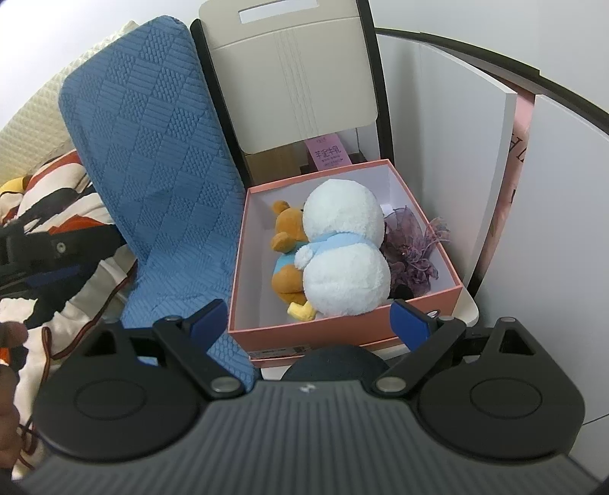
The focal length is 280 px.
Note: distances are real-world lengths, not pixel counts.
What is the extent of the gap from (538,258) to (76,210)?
3.375ft

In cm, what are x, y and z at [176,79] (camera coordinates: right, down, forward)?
(-23.2, -27.7, 39.0)

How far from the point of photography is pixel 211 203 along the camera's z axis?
1.771 ft

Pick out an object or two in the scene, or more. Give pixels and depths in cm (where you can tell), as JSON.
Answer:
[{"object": "pink carton", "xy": [329, 154], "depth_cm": 118.7}, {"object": "striped blanket", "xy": [57, 213]}, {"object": "tall blue knitted cushion", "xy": [160, 171], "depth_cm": 50.2}, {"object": "pink open box", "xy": [343, 328], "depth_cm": 34.0}, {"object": "blue shirt", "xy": [285, 261]}, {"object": "purple gauze ornament", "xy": [411, 244]}]

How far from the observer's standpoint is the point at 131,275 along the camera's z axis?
627 millimetres

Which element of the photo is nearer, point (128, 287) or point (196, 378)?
point (196, 378)

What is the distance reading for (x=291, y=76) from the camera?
448 mm

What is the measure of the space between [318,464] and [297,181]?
0.53m

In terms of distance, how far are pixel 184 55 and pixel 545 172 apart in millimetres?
543

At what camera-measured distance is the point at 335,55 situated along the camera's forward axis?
1.404ft

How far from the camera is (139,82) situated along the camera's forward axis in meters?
0.38

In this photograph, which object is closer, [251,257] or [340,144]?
[251,257]

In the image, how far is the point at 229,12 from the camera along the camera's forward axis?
35.9cm

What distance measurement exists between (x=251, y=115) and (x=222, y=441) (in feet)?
1.74

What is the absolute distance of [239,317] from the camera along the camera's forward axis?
0.38m

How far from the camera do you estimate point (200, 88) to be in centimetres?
40.5

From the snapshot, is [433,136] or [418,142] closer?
[433,136]

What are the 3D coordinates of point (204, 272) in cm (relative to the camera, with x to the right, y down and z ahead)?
(-23.7, 7.2, 59.7)
